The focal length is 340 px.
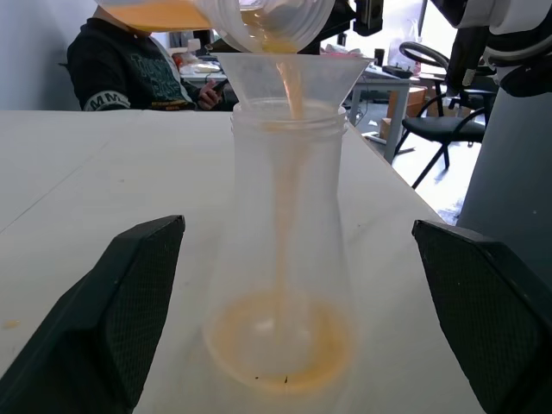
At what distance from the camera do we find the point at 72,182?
0.377 metres

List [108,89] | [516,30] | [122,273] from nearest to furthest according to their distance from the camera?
[122,273] → [516,30] → [108,89]

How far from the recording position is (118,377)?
0.200 feet

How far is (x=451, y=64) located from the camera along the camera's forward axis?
0.941 ft

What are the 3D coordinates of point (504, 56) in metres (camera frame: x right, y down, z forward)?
(0.195, -0.130, 0.287)

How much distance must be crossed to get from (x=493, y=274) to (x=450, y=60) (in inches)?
11.10

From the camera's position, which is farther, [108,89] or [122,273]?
[108,89]

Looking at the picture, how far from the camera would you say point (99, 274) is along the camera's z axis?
64mm

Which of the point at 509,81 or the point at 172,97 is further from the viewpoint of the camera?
the point at 172,97

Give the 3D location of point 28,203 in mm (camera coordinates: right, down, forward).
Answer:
(-243, -5, 329)

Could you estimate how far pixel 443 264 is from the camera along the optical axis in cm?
8.5

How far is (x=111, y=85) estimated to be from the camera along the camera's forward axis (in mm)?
853

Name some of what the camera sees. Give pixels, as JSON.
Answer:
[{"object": "bottle", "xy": [281, 260]}, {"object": "funnel", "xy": [292, 75]}]

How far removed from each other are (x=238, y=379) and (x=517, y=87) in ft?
1.080

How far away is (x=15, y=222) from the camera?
0.298 metres

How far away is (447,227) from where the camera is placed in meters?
0.090

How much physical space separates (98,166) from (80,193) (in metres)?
0.078

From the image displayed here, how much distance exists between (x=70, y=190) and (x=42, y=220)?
0.211 ft
